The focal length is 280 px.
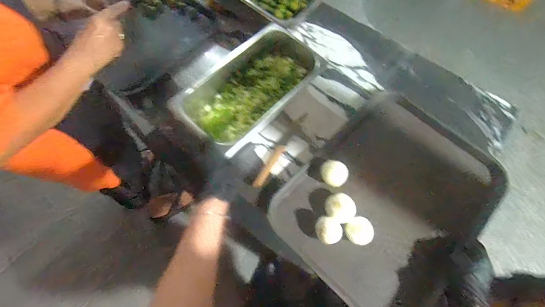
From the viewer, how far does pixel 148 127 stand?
0.830m

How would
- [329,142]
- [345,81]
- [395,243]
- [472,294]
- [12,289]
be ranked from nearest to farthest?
[472,294] → [395,243] → [329,142] → [345,81] → [12,289]

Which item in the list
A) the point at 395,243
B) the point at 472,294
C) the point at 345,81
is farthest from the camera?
the point at 345,81

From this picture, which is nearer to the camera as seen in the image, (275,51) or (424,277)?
(424,277)

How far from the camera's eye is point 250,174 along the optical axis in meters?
0.597

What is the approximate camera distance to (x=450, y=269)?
49.2 cm

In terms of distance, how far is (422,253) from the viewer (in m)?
0.522

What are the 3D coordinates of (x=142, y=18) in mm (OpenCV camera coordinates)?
(-354, -369, 774)

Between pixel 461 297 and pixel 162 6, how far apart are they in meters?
0.967

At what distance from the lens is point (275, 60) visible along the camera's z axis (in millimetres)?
664

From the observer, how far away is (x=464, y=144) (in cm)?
63.2

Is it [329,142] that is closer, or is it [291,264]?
[291,264]

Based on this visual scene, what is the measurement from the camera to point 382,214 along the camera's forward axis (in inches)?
23.44

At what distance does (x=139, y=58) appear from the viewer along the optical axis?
30.19 inches

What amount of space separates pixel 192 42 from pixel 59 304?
4.589ft

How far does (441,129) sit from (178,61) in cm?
70.1

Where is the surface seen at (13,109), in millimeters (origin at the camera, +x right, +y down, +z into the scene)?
(-439, -75, 490)

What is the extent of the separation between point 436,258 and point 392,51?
0.532 meters

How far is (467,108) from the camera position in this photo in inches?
26.93

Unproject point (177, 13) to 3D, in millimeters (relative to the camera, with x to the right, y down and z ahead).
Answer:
(-269, -396, 803)

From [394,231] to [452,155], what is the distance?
236mm

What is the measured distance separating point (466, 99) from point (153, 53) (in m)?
0.828

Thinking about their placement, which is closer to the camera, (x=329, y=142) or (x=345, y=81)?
(x=329, y=142)
